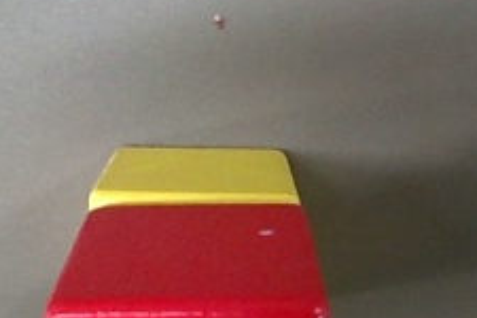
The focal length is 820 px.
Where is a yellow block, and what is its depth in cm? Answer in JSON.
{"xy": [140, 172], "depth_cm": 21.4}
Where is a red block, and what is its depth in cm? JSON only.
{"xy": [187, 310], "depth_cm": 14.7}
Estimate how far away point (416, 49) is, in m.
0.234
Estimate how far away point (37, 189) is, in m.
0.238
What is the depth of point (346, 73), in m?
0.234
